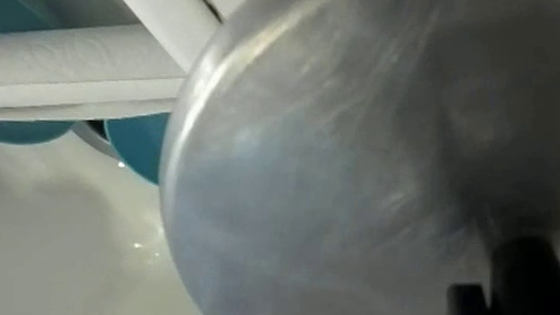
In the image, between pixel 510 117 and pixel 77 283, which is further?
pixel 77 283

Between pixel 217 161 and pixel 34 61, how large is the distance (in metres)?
0.380

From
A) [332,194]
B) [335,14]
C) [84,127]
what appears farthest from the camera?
[84,127]

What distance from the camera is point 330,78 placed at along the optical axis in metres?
0.148

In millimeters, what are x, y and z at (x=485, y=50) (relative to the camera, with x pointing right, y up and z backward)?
(37, 19, -141)

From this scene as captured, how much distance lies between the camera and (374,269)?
179 mm

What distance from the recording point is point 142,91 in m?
0.504

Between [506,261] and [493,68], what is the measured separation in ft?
0.141

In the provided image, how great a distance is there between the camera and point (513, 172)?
0.516 ft

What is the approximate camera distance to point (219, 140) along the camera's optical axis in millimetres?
159

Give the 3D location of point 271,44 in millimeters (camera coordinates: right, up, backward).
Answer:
(-1, 20, -145)

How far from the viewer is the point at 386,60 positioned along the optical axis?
0.144 metres

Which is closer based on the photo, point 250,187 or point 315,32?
point 315,32

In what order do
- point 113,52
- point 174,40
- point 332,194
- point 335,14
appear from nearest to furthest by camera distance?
1. point 335,14
2. point 332,194
3. point 174,40
4. point 113,52

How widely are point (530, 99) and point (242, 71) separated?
0.054 metres

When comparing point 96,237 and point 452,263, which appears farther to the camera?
point 96,237

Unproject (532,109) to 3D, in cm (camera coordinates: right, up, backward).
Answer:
(4.9, 1.0, -14.8)

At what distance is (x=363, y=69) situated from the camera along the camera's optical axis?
0.146 meters

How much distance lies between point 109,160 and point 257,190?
0.531 m

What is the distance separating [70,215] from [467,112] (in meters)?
0.601

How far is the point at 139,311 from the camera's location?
2.217 feet

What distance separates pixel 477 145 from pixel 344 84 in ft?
0.098

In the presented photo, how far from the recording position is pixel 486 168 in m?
0.157
